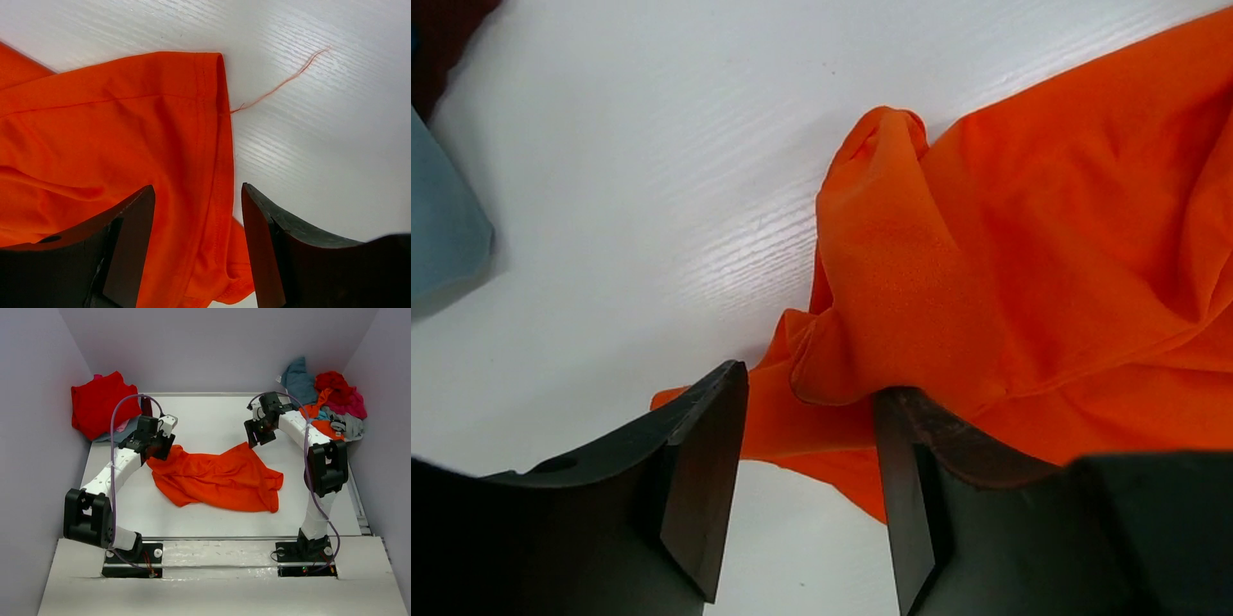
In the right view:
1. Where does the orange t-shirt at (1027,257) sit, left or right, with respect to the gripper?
Right, that's it.
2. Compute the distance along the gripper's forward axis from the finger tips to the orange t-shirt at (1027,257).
Roughly 8.2 centimeters.
